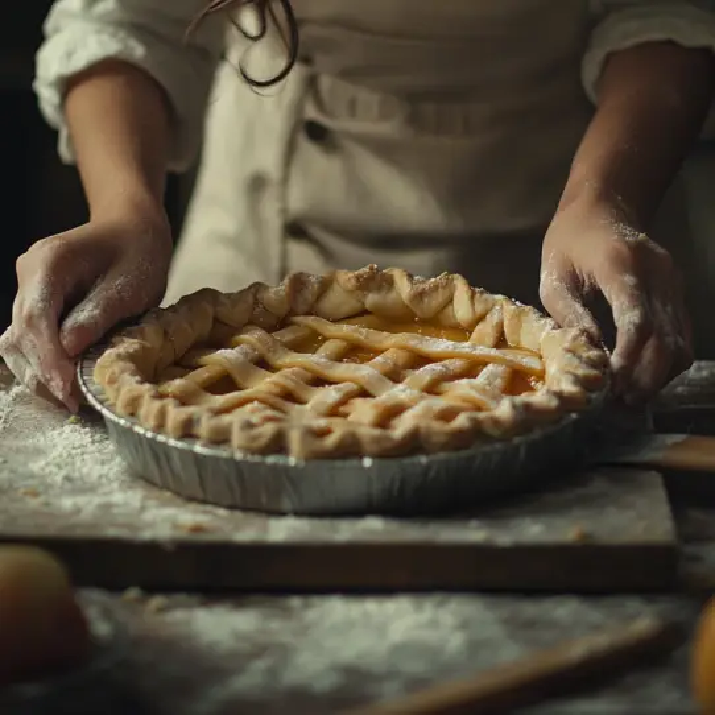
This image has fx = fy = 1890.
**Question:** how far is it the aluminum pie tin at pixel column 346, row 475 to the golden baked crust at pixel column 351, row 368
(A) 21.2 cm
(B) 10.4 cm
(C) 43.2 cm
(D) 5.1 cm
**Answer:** B

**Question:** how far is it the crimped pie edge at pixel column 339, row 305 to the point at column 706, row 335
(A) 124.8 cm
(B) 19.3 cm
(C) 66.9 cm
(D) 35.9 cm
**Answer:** D

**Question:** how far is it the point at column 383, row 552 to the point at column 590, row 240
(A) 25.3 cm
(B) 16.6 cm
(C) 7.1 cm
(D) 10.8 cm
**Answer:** A

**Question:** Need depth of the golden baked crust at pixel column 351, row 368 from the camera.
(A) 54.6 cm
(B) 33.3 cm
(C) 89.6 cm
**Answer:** C

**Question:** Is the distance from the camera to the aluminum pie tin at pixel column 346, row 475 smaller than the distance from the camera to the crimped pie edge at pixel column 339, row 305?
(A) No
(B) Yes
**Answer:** B

